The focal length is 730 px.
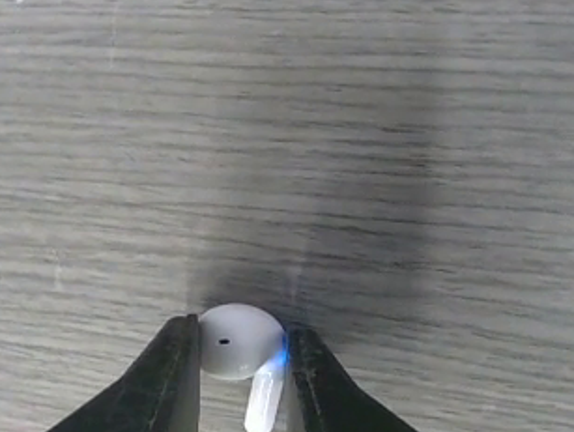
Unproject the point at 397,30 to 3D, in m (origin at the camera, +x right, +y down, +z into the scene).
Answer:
(0.018, -0.031, 0.125)

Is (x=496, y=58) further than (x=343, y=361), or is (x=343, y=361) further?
(x=343, y=361)

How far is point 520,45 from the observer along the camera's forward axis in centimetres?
12.1

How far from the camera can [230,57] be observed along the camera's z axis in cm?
13.3

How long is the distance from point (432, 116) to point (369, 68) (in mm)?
14

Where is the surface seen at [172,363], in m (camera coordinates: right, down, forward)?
(-0.019, 0.024, 0.117)

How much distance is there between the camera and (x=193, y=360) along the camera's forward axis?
0.127 metres

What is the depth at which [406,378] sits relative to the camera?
0.146 meters

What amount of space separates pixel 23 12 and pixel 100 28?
16mm

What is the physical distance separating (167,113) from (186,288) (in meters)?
0.037

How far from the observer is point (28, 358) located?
16.8 cm

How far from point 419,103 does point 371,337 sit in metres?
0.047

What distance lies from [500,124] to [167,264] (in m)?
0.070

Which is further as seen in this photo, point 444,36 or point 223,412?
point 223,412

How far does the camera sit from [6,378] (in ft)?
0.564

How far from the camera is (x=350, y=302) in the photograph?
0.143 metres

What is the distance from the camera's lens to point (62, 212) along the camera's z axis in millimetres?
152

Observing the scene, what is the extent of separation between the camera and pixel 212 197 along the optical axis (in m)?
0.143

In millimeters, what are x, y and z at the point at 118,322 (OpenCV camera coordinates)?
(-37, 23, 158)

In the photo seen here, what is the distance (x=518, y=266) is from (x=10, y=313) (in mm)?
111
